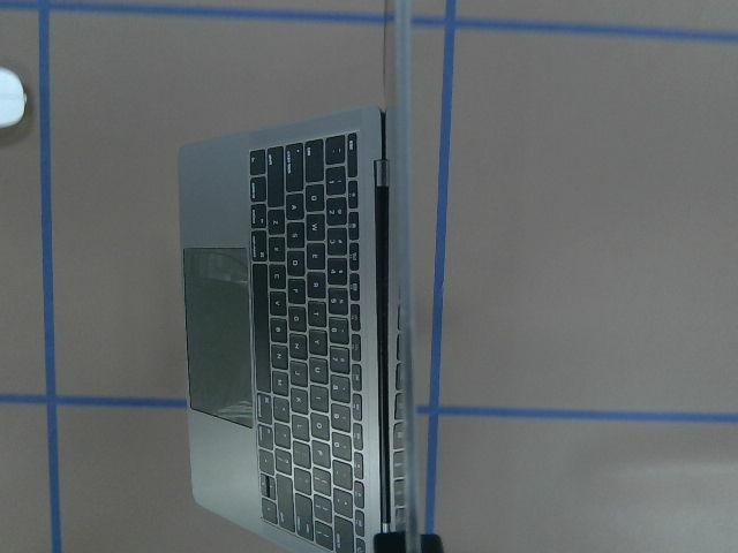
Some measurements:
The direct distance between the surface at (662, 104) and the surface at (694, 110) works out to 3 cm.
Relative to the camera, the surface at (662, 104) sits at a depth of 53 cm.
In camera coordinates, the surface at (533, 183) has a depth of 54 cm.
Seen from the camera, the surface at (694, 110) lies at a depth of 53 cm.
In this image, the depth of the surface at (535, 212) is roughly 54 cm.
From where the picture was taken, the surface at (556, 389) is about 56 cm away.
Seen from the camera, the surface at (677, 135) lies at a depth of 54 cm.
